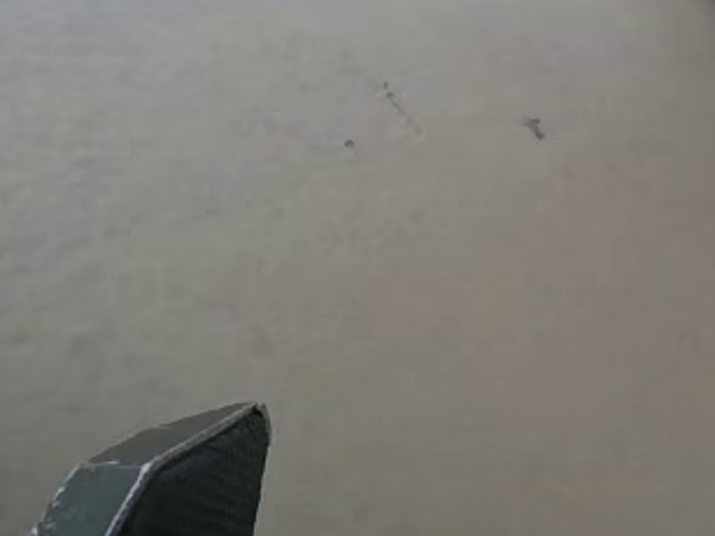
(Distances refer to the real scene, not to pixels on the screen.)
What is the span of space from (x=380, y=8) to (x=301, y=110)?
2.13 inches

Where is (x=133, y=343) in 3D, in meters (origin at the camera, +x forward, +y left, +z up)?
(0.168, 0.038, -0.014)

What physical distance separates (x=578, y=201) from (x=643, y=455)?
75mm

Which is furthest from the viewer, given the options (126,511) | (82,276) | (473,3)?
(473,3)

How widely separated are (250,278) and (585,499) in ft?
0.253

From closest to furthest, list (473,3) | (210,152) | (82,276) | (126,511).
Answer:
1. (126,511)
2. (82,276)
3. (210,152)
4. (473,3)

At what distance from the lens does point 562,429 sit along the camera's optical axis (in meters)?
0.175

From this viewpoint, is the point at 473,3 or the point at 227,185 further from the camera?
the point at 473,3

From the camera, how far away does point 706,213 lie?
9.29 inches

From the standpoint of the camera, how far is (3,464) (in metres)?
0.147

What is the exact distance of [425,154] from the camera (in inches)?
8.82

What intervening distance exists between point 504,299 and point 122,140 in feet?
0.282

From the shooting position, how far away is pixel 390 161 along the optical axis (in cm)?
21.9

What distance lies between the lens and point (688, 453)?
7.01 inches

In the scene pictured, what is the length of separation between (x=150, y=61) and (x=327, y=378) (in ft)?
0.309

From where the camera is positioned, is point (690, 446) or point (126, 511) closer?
point (126, 511)

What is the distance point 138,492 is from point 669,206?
7.51 inches

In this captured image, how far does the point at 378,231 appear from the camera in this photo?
20.3 centimetres

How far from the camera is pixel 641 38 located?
291mm

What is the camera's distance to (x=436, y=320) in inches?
7.43

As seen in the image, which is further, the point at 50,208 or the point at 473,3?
the point at 473,3

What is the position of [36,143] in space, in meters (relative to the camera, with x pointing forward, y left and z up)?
(0.198, 0.063, 0.024)

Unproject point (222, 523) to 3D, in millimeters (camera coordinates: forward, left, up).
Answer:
(89, 13, -25)
